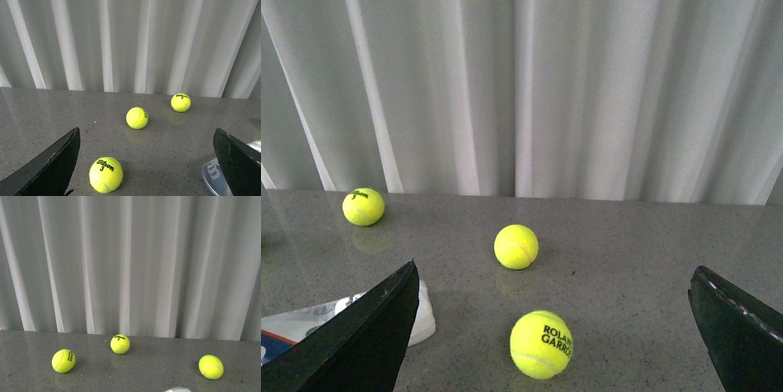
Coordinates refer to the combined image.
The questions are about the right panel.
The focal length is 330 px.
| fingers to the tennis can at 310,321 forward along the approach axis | 17cm. |
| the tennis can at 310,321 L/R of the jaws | Left. |
